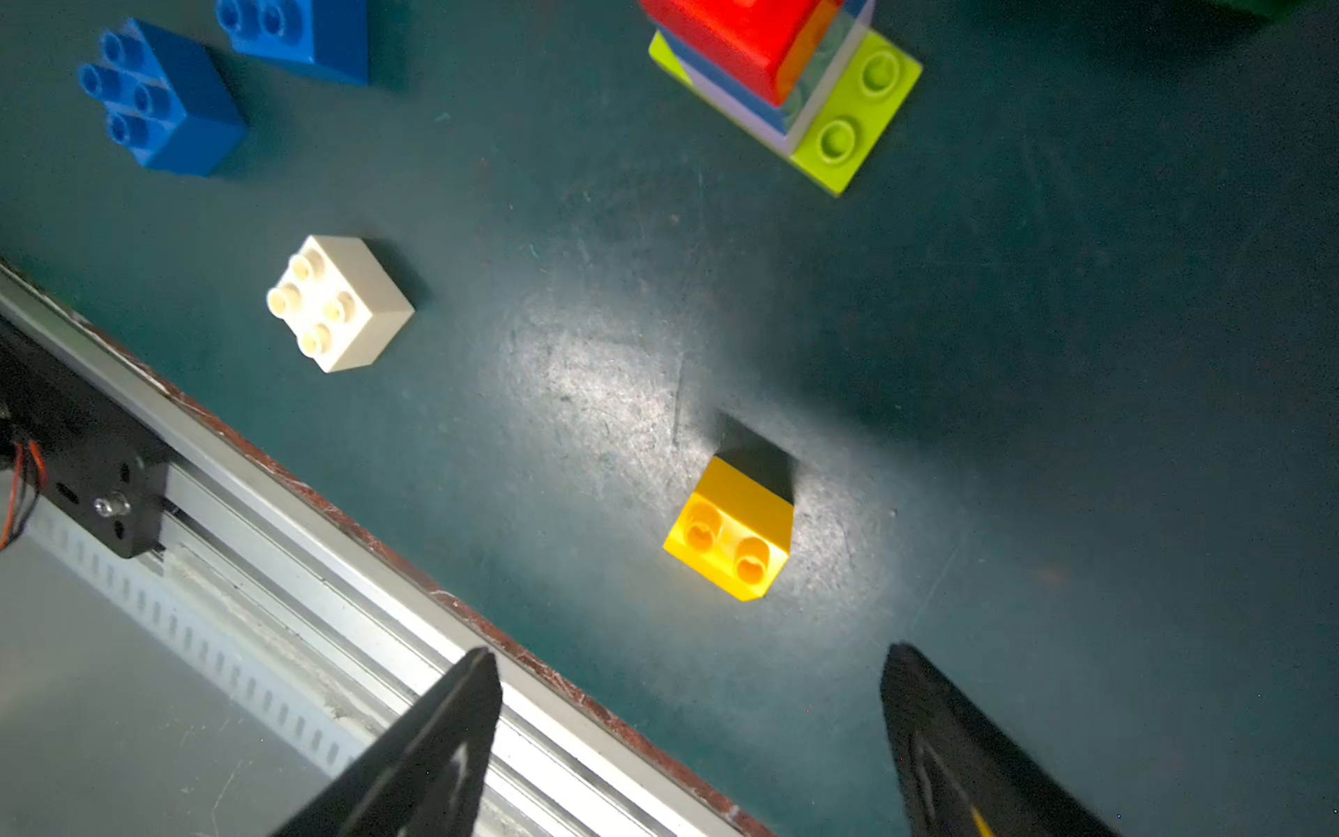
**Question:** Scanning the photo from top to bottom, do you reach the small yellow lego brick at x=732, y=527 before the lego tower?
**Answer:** no

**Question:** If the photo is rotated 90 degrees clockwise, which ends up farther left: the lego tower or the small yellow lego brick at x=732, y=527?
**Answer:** the small yellow lego brick

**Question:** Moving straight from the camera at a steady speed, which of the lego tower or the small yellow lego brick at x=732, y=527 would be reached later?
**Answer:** the small yellow lego brick

